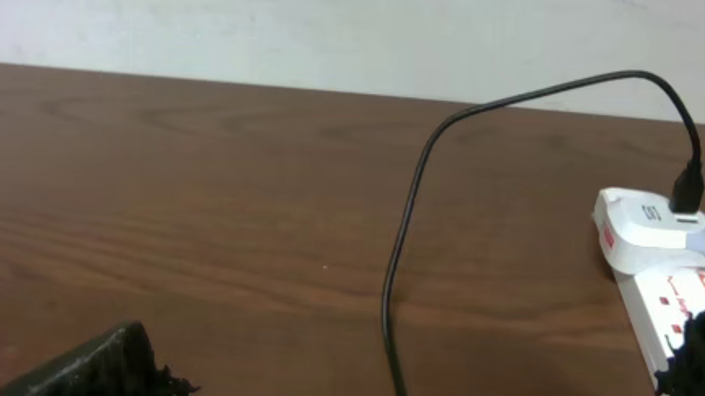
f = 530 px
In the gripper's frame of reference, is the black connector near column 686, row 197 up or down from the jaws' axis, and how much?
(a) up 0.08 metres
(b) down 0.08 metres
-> (b) down 0.08 metres
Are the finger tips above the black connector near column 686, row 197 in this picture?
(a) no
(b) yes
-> (a) no
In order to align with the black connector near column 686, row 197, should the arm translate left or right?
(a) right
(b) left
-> (a) right
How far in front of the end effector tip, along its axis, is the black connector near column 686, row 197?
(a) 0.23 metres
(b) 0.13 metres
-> (a) 0.23 metres
